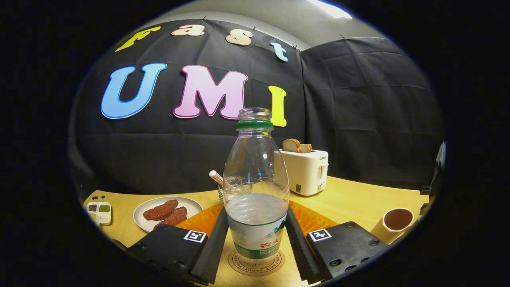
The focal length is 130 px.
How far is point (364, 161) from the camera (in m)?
0.699
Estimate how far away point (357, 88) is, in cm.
68.4
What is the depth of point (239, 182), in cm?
9.6
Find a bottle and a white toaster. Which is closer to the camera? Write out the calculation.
Bottle: at (255, 177), depth ≈ 9.5 cm
White toaster: at (307, 164), depth ≈ 37.9 cm
Depths: 9.5 < 37.9
Answer: bottle
